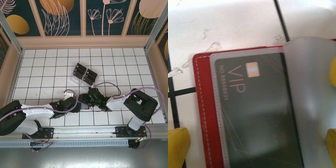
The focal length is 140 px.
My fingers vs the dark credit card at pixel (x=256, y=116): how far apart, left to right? left by 0.1 centimetres
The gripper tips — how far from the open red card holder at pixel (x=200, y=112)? 4.2 centimetres
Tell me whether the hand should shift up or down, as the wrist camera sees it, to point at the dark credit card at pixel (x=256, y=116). up
